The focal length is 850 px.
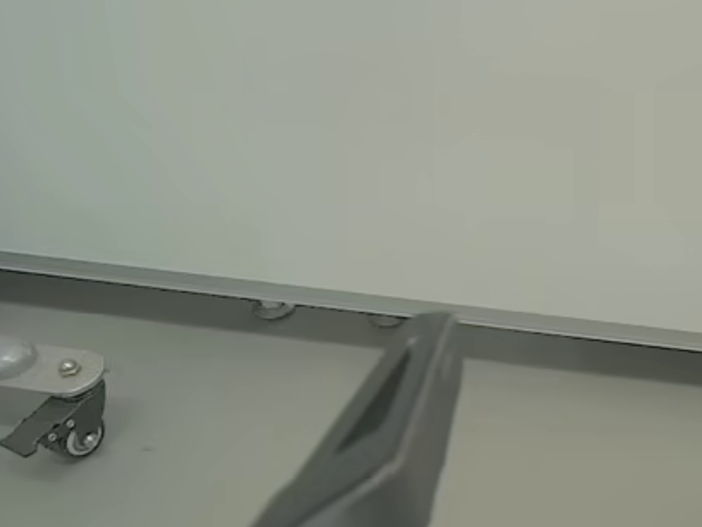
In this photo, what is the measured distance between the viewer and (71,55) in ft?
2.258

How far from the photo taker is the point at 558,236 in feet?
2.071

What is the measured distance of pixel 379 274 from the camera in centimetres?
71.6

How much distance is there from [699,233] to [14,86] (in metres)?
0.527

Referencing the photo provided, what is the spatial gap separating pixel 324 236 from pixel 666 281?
0.277m

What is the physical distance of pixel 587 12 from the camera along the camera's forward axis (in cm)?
52.4

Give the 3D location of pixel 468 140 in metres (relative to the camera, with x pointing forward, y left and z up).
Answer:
(0.610, -0.084, 0.089)

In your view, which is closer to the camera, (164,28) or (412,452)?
(412,452)

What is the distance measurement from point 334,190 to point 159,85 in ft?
0.472

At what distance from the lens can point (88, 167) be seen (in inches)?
29.53

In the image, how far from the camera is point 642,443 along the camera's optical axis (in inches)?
25.71

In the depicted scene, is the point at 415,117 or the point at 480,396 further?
the point at 480,396

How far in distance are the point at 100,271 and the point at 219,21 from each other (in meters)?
0.288

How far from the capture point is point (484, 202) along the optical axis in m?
0.638

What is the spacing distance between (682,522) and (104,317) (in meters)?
0.568

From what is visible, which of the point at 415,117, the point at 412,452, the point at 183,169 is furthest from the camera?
the point at 183,169

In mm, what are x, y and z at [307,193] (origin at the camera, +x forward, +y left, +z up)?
(690, 31, 54)

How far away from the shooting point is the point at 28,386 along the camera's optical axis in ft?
2.339

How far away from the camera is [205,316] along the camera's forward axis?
0.869 m

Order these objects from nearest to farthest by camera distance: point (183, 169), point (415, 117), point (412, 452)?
1. point (412, 452)
2. point (415, 117)
3. point (183, 169)

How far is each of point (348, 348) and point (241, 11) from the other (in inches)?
12.51

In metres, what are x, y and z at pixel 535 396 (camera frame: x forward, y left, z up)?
(0.714, -0.156, -0.116)

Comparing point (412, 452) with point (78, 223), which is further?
point (78, 223)
